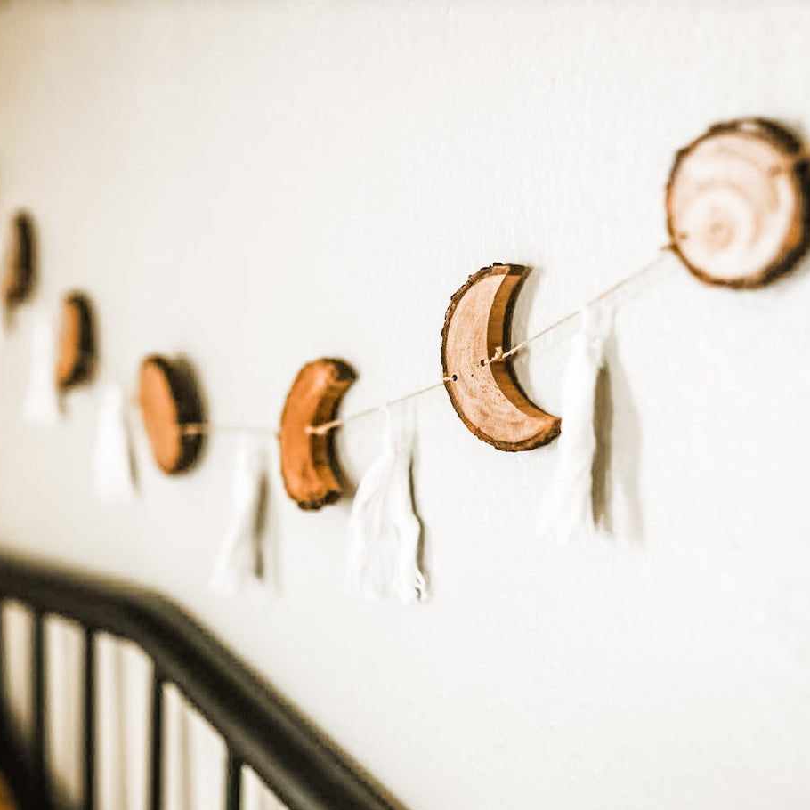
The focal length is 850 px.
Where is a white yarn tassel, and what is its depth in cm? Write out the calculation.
Position in the image: (577, 435)
Edge pixels: (564, 543), (592, 306)
Apparent size = sqrt((592 - 564)**2 + (543 - 306)**2) = 239 px
Actual size ~ 9.5 cm
Depth = focal length * actual size / apparent size = 850 * 9.5 / 239 = 33.8 cm
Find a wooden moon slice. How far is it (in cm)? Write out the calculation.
Position in the image: (484, 377)
Edge pixels: (473, 274), (508, 450)
Apparent size = sqrt((508 - 473)**2 + (450 - 274)**2) = 179 px
Actual size ~ 7.7 cm
Depth = focal length * actual size / apparent size = 850 * 7.7 / 179 = 36.6 cm
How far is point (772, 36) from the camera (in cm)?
29.8
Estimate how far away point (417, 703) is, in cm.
43.3
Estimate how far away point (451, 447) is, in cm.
40.2
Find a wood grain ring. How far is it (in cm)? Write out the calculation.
Position in the image: (742, 204)
Edge pixels: (724, 285), (762, 118)
Apparent size = sqrt((762 - 724)**2 + (285 - 118)**2) = 171 px
Actual size ~ 5.9 cm
Depth = focal length * actual size / apparent size = 850 * 5.9 / 171 = 29.3 cm
